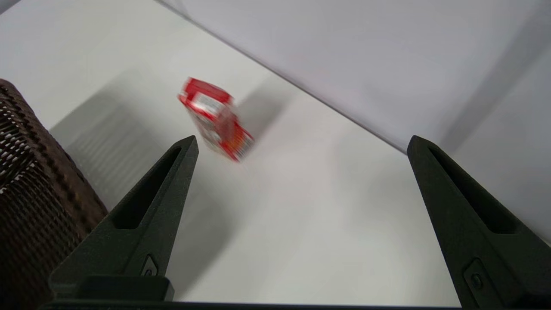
> The milk seen at (x=215, y=118) vs the surface at (x=153, y=220): is the first one nearer the camera?
nope
> The surface at (x=349, y=122) and the surface at (x=486, y=131): which one is nearer to the camera?
the surface at (x=486, y=131)
> Can you estimate how far the surface at (x=486, y=131) is from the surface at (x=476, y=63)? Roughly is fine.
6 cm
> Pick the nearer of the surface at (x=66, y=84) and the surface at (x=269, y=143).
the surface at (x=269, y=143)
